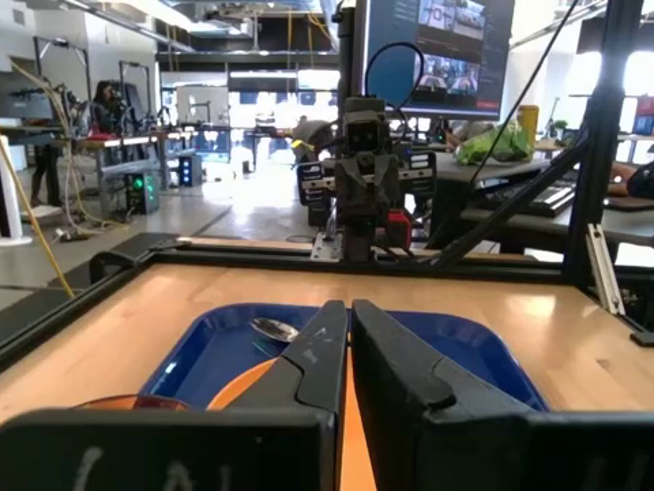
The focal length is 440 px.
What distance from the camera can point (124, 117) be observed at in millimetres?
4919

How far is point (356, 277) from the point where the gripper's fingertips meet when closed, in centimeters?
63.9

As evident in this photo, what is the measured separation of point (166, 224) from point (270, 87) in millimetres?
2241

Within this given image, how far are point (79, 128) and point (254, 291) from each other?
452.0 cm

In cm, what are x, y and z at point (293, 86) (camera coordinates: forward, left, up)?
(538.8, 41.8, 194.0)

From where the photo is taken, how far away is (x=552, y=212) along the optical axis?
36.07 inches

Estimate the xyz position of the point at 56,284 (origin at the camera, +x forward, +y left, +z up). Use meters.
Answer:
(2.765, 1.763, -0.252)

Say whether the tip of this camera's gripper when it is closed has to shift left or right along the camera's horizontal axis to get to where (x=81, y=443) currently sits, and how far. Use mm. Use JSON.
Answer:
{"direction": "left", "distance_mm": 24}

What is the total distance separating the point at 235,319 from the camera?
54.6 cm

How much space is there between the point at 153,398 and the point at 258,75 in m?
5.51

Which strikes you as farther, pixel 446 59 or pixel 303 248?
pixel 446 59

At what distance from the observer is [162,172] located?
5.58 m

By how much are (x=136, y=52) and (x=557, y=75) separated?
5.03m

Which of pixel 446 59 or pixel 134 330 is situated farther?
pixel 446 59

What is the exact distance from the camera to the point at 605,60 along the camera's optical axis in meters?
0.65

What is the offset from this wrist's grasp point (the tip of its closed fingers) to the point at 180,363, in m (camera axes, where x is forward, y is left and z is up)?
(0.327, 0.153, -0.099)

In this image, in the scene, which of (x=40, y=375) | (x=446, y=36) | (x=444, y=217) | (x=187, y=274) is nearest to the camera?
(x=40, y=375)

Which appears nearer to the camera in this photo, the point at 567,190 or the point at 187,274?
the point at 187,274

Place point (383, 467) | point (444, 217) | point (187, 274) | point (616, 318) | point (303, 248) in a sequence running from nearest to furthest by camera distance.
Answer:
point (383, 467) < point (616, 318) < point (187, 274) < point (303, 248) < point (444, 217)

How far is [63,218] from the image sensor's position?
4130 mm

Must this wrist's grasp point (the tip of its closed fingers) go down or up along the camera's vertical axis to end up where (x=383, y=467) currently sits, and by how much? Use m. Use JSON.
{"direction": "down", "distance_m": 0.019}

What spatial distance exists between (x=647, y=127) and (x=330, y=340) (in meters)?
5.64

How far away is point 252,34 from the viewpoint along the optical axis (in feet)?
17.84

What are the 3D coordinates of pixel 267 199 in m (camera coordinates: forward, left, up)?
(5.420, 0.740, 0.562)

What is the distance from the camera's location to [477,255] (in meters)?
0.85

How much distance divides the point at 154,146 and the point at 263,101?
1.48 meters

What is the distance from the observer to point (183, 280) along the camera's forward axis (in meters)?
0.70
